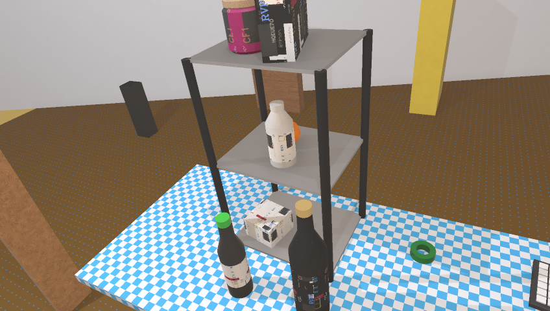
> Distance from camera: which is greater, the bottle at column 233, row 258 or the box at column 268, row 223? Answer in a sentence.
The box, it's more distant.
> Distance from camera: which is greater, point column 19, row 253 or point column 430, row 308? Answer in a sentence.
Point column 19, row 253, it's more distant.
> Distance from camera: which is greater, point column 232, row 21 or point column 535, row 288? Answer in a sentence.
Point column 535, row 288, it's more distant.
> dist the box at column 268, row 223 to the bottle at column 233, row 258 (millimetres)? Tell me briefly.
roughly 192 millimetres
